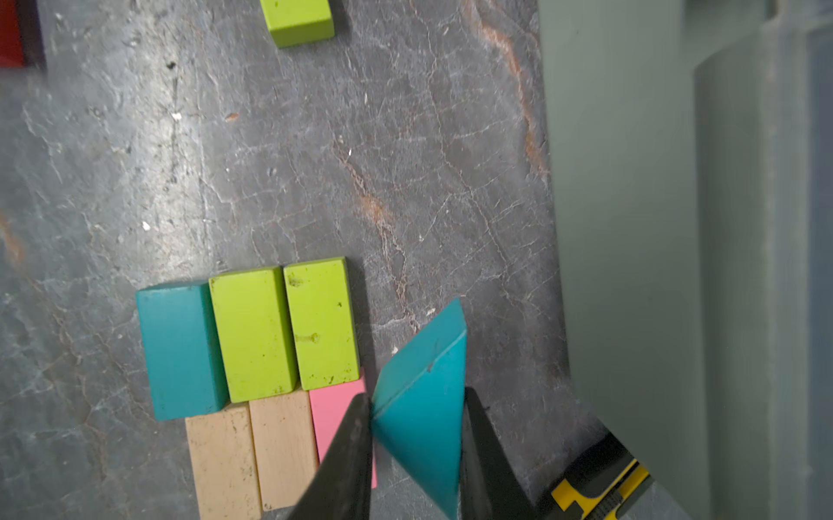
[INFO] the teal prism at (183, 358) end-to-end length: 6.2 centimetres.
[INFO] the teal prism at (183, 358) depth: 14.0 centimetres.
